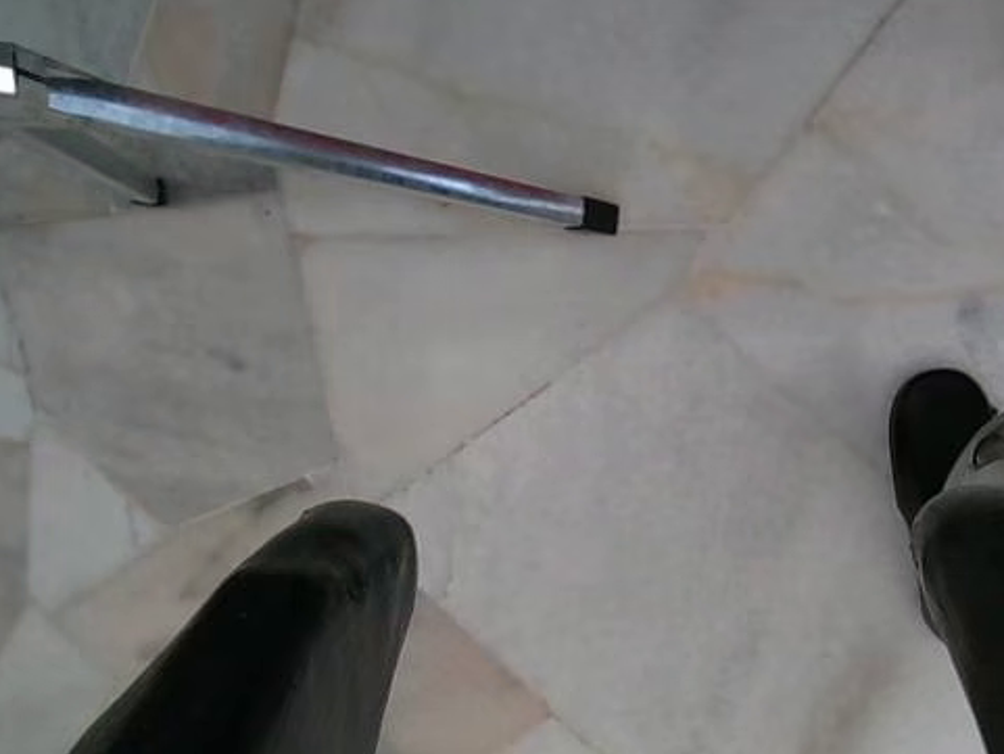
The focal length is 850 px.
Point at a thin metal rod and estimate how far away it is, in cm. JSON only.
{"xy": [147, 113], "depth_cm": 41.4}
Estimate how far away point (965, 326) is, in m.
0.593
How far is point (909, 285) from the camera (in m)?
0.593
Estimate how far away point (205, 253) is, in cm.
70.8
